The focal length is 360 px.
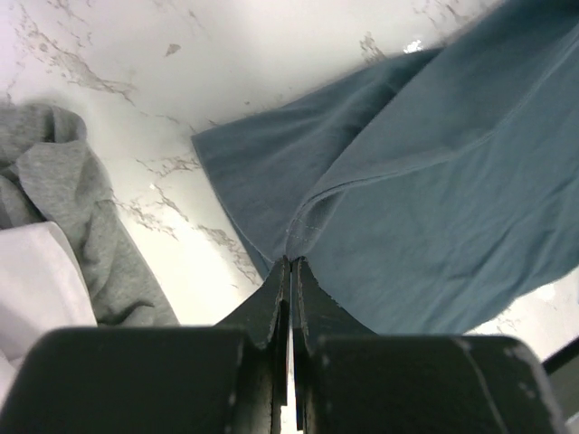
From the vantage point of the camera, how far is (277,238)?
0.281m

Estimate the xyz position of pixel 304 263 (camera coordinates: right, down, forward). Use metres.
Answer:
(0.004, 0.017, 0.136)

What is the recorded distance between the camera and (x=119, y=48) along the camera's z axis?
235 millimetres

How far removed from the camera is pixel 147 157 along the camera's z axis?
0.853 ft

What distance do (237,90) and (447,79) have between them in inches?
6.65

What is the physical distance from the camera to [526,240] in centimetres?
40.9

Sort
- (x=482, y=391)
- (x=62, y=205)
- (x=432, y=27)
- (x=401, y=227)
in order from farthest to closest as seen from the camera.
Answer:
1. (x=401, y=227)
2. (x=432, y=27)
3. (x=62, y=205)
4. (x=482, y=391)

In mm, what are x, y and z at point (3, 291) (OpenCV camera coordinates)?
(-179, 45, 215)

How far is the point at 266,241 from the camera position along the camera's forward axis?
11.18 inches

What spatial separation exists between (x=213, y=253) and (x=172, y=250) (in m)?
0.033

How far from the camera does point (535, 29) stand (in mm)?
298

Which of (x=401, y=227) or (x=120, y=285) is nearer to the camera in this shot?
(x=120, y=285)

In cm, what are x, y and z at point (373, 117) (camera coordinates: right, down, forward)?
(6.2, -8.0, 28.2)

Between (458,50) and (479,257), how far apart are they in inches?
8.65

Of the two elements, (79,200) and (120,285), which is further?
(120,285)

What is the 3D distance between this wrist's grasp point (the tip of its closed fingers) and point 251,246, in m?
0.158

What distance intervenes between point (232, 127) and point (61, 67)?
0.381 ft

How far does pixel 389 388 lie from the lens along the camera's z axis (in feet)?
0.100

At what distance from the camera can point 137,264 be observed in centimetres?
27.2

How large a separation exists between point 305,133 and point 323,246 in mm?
106

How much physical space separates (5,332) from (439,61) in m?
0.367

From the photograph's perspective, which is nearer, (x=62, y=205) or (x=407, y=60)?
(x=62, y=205)

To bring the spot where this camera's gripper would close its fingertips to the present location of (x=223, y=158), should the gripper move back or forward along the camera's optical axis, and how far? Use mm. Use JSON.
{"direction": "forward", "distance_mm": 120}

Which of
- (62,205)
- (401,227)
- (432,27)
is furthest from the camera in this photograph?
(401,227)

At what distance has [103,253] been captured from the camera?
0.814 ft

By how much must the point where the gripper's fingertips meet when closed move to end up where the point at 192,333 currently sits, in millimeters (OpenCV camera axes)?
(-8, -8, -115)

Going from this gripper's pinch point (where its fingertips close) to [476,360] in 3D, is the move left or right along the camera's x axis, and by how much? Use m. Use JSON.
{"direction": "right", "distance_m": 0.018}
